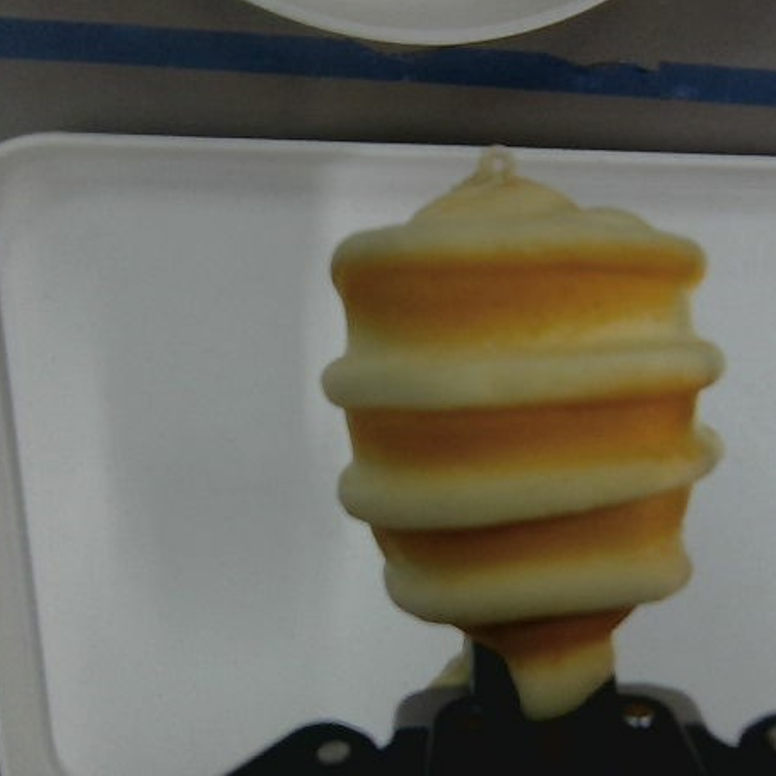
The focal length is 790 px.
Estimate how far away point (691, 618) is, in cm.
26.6
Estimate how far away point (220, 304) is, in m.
0.224
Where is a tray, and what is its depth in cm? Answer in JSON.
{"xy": [127, 469], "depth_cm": 23.2}
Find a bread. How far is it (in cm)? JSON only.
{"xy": [521, 434], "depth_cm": 11.3}
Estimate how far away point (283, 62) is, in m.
0.212
